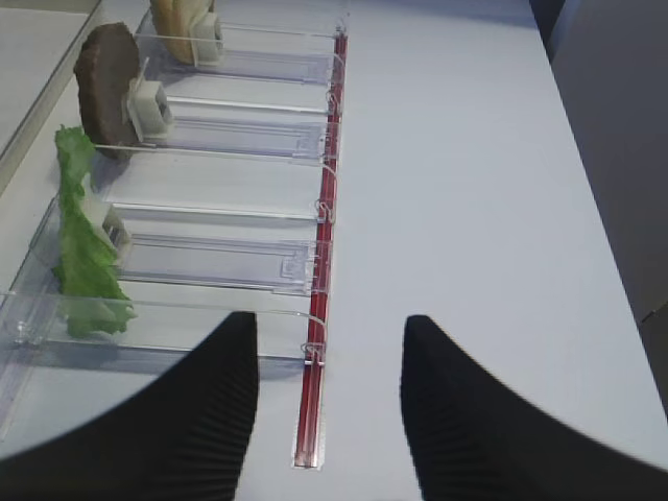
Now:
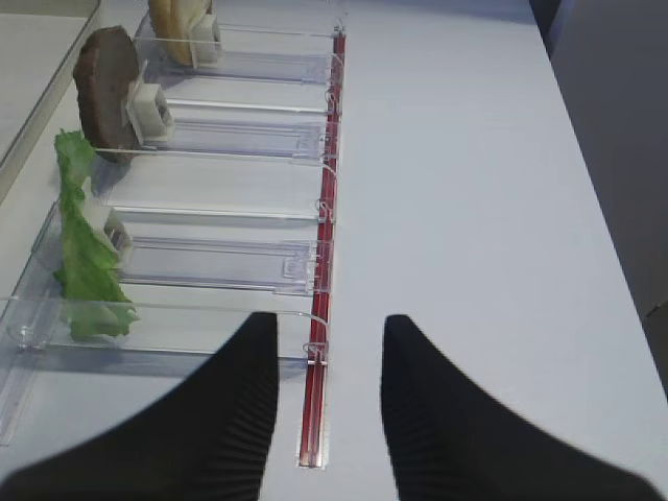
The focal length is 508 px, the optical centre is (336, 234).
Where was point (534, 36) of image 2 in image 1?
[535, 39]
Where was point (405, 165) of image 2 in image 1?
[405, 167]
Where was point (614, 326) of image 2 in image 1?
[611, 330]
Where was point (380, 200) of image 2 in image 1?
[379, 202]
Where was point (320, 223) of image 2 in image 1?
[320, 224]
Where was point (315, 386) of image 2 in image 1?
[312, 386]
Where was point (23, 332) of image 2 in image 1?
[20, 327]
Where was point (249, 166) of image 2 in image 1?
[249, 165]
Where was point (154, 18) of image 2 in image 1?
[156, 15]
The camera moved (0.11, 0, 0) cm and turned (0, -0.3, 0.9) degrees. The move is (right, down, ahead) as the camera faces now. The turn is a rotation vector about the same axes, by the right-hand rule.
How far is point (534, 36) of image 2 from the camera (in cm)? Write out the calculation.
Match in image 1: (535, 39)
Lens distortion: small
Without the rotation = (535, 39) rotated by (0, 0.3, -0.9) degrees = (535, 35)
Parallax in x = 535 − 534 = 1 px, too small to triangulate
Estimated depth ≈ 51.6 cm
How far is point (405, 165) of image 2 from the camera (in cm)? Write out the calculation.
Match in image 1: (405, 167)
Lens distortion: small
Without the rotation = (405, 167) rotated by (0, 0.3, -0.9) degrees = (407, 166)
Parallax in x = 407 − 405 = 2 px, too small to triangulate
Estimated depth ≈ 40.0 cm
